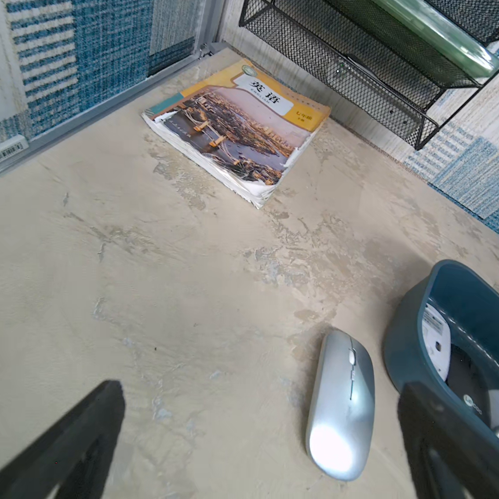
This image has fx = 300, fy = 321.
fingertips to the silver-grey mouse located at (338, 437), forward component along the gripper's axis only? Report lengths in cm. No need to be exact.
About 7 centimeters.
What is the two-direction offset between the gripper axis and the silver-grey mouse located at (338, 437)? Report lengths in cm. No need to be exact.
To line the gripper up with the silver-grey mouse located at (338, 437) in its own frame, it should move 6 centimeters to the right and 15 centimeters down.
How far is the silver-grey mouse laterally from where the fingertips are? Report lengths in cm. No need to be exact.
Roughly 6 centimeters to the right for the silver-grey mouse.
